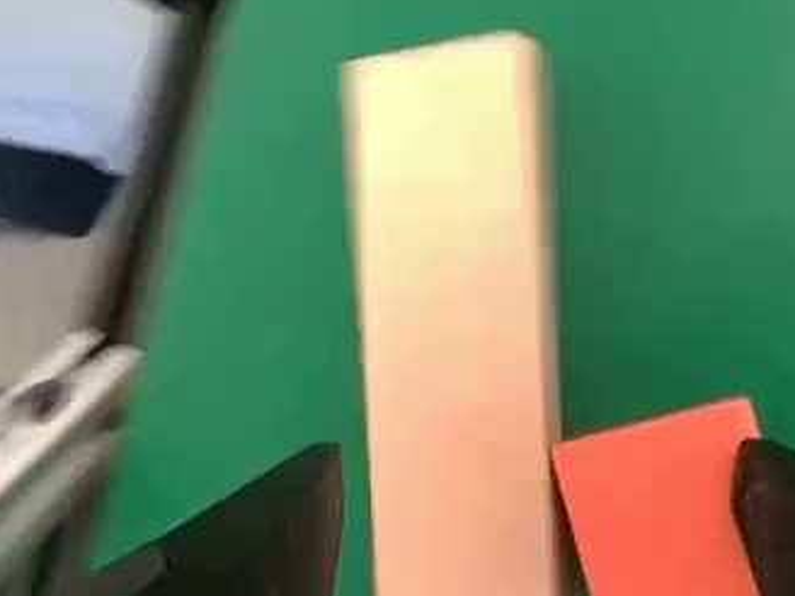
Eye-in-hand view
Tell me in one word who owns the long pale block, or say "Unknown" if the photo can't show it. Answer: Unknown
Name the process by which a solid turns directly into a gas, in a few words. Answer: It is called sublimation
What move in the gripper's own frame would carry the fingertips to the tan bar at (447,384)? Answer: 1.3cm left / 0.7cm up / 1.5cm forward
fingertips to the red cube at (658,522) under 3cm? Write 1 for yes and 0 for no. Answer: 1
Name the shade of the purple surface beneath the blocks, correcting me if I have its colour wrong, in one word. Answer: Green
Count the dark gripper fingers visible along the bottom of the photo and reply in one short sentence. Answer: There are two dark gripper fingers visible.
